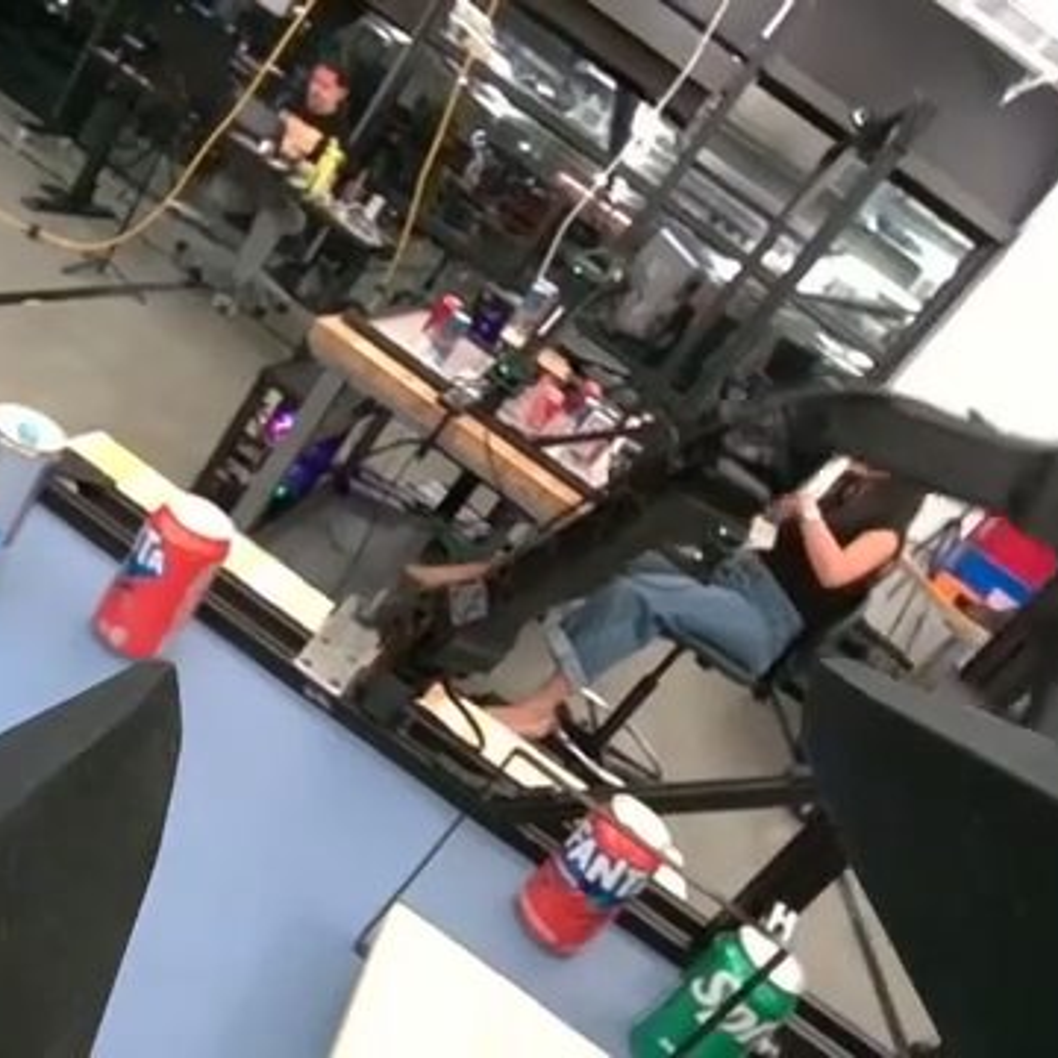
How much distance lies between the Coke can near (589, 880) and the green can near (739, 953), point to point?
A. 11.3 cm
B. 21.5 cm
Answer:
A
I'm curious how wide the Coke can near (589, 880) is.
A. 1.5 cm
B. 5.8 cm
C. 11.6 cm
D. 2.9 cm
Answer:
B
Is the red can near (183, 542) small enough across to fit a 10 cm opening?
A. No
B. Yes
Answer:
B
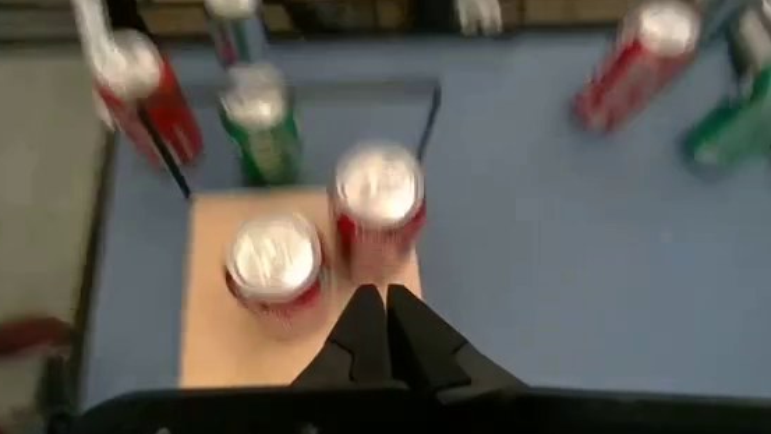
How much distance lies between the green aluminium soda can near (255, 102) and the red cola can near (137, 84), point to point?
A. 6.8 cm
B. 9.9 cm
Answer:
B
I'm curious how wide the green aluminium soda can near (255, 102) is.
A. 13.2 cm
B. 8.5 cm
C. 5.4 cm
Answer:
C
